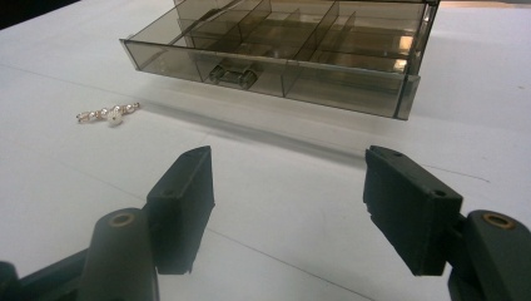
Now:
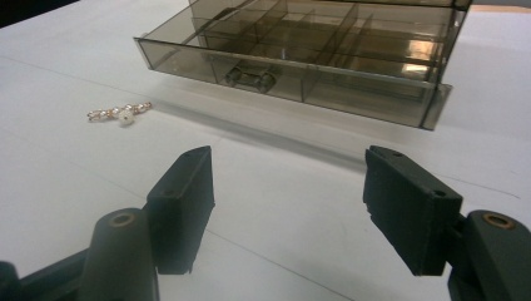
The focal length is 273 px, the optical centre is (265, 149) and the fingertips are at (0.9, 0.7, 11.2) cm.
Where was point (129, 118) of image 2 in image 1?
[117, 118]
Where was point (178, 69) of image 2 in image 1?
[165, 70]
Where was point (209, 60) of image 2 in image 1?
[196, 60]
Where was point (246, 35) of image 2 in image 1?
[229, 35]
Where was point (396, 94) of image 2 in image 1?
[373, 87]
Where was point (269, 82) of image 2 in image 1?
[251, 78]
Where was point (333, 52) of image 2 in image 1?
[314, 48]
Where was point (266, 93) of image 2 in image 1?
[248, 89]
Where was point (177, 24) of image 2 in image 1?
[163, 25]
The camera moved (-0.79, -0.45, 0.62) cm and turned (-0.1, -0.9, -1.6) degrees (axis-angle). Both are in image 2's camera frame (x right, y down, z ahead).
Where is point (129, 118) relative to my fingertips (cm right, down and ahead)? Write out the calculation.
Same point in image 1: (117, 118)
Lens distortion: small
Without the rotation = (117, 118) rotated by (0.1, 0.9, 1.6) degrees = (123, 114)
Shift in x = 123 - 129 = -6 px, too small to triangulate
Depth ≈ 23.7 cm
Right of the camera = (x - centre x) · depth / focal length = (129 - 265) · 23.7 / 273 = -11.8 cm
Down from the camera = (y - centre y) · depth / focal length = (118 - 149) · 23.7 / 273 = -2.7 cm
From the fingertips = (right, down, depth) - fingertips = (-11.8, -2.7, 23.7) - (0.9, 0.7, 11.2) = (-12.7, -3.4, 12.5) cm
Between the fingers? no
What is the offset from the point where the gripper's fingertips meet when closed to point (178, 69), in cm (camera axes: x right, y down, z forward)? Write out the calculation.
Same point in image 1: (165, 70)
Lens distortion: small
Without the rotation = (165, 70) rotated by (0.1, 0.9, 1.6) degrees = (172, 67)
Shift in x = 172 - 178 = -6 px, too small to triangulate
Depth ≈ 22.5 cm
Right of the camera = (x - centre x) · depth / focal length = (178 - 265) · 22.5 / 273 = -7.2 cm
Down from the camera = (y - centre y) · depth / focal length = (69 - 149) · 22.5 / 273 = -6.6 cm
From the fingertips = (right, down, depth) - fingertips = (-7.2, -6.6, 22.5) - (0.9, 0.7, 11.2) = (-8.1, -7.3, 11.3) cm
Between the fingers? no
